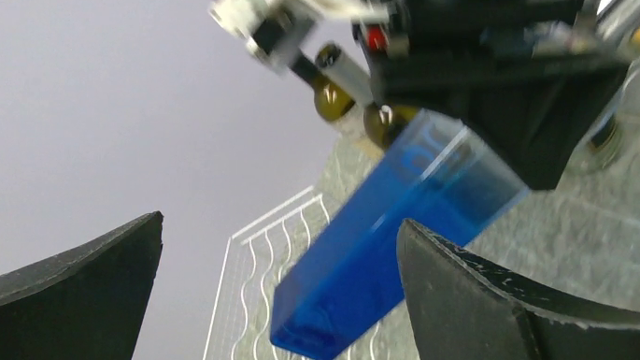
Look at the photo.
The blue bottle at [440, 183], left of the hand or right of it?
Right.
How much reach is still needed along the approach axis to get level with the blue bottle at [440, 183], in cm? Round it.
6 cm.
